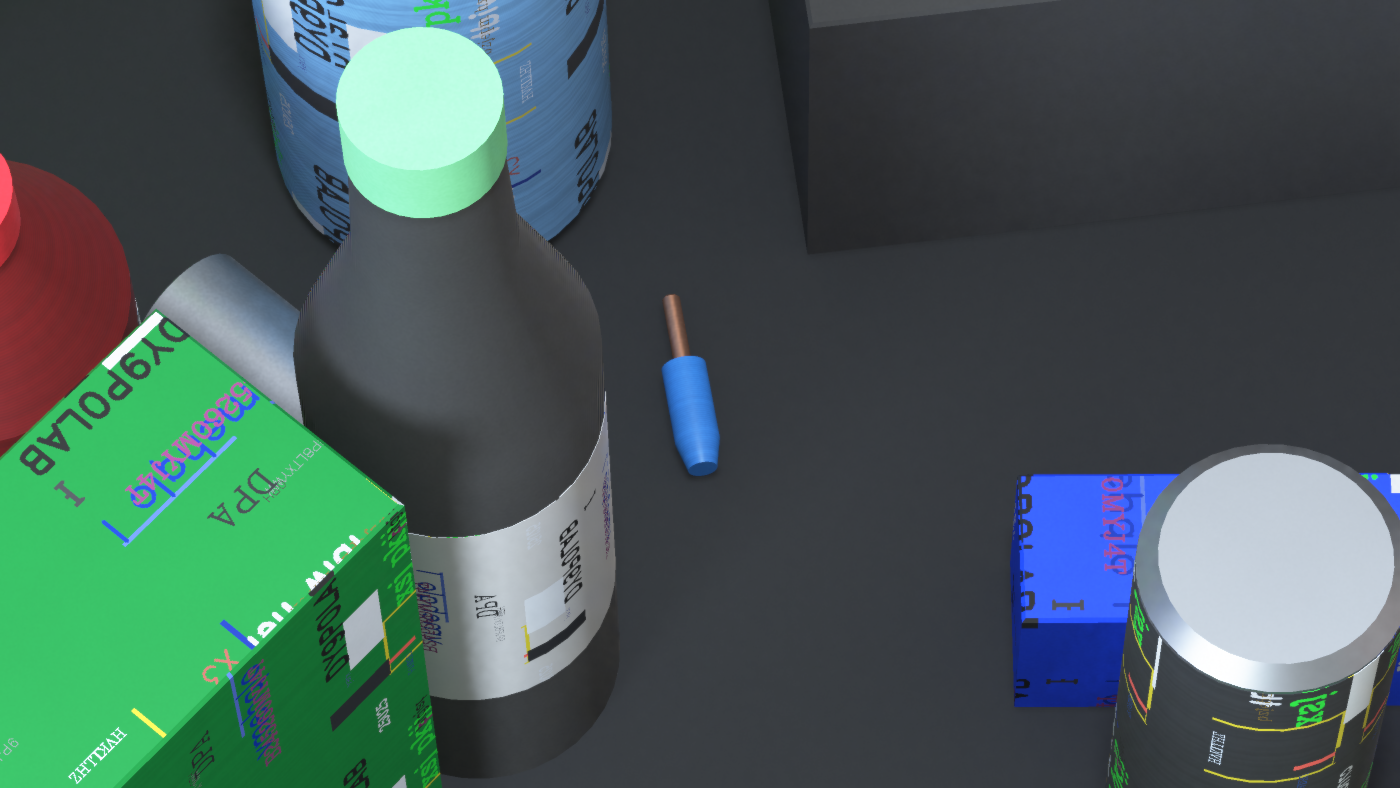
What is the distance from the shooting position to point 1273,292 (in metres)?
1.223

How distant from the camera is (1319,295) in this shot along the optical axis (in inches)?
48.14

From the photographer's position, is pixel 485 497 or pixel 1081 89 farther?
pixel 1081 89

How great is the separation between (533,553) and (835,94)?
14.2cm

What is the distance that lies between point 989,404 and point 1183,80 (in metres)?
0.086

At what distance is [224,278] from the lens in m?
1.192

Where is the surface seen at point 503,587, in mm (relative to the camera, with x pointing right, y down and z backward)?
(-39, 39, -1091)

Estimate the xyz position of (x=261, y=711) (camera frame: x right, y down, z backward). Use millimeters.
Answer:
(-82, 60, -1027)

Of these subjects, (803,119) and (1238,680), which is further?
(803,119)

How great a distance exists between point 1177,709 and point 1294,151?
0.653 ft

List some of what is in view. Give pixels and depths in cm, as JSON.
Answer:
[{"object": "plug", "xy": [689, 397], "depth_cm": 120.1}]

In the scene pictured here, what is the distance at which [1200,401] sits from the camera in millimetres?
1210

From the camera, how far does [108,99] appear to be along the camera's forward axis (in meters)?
1.251

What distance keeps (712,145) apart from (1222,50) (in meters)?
0.131

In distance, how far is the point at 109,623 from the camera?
3.313 feet

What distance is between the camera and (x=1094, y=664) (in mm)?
1156

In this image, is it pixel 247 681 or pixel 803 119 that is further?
pixel 803 119

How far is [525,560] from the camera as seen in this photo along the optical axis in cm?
108.5
